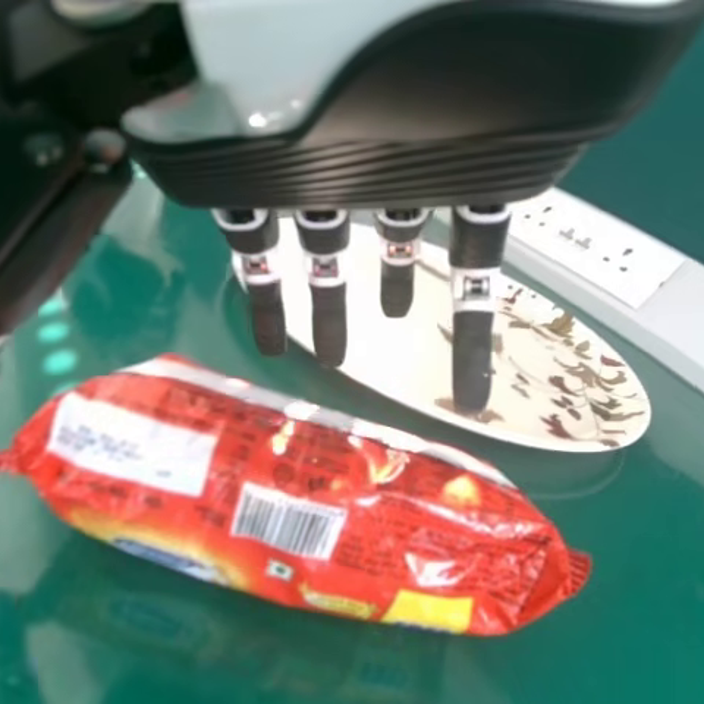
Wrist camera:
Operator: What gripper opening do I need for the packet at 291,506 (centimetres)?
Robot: about 5.4 cm
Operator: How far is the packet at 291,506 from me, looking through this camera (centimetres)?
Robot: about 12.7 cm
